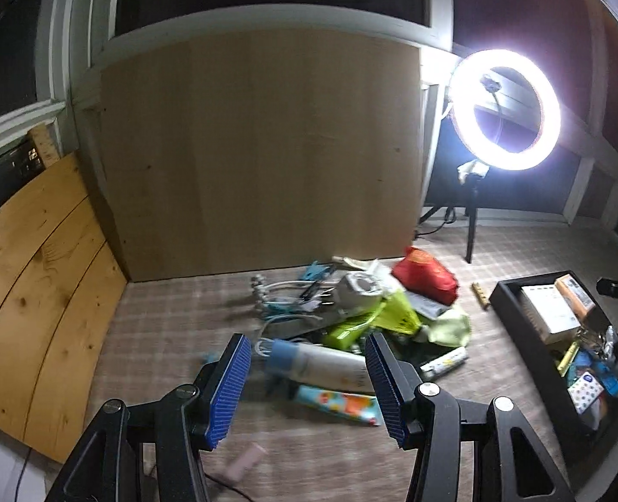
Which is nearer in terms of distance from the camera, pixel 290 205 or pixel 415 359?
pixel 415 359

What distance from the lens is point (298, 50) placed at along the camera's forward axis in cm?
32.2

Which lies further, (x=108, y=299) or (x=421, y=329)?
(x=108, y=299)

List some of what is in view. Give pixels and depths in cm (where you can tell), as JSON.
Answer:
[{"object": "blue cap", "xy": [281, 357], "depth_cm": 27.7}, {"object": "lit ring light", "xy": [504, 110]}, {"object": "plywood panel", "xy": [262, 158], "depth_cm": 38.8}, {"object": "black container", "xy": [523, 338], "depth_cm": 30.4}, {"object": "pink tube", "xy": [244, 463], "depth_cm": 19.7}, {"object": "colourful tube", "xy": [339, 403], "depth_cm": 26.3}]

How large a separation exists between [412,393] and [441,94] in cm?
54.7

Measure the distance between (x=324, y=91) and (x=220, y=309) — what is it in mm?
375

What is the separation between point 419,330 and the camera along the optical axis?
319mm

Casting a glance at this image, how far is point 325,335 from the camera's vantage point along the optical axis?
0.32 meters

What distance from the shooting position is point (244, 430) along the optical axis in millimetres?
242

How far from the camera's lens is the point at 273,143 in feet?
1.25

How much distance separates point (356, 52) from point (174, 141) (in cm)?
32.0

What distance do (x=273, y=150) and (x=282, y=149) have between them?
1.3 centimetres

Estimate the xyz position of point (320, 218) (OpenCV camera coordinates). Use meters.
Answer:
(0.019, -0.054, 0.444)

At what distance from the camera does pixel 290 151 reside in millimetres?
391

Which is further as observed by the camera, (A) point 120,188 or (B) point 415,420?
(A) point 120,188

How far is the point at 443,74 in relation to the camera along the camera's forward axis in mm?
380

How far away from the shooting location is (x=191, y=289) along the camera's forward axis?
0.42 m

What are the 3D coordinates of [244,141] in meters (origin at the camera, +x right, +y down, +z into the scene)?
(-0.098, -0.168, 0.373)
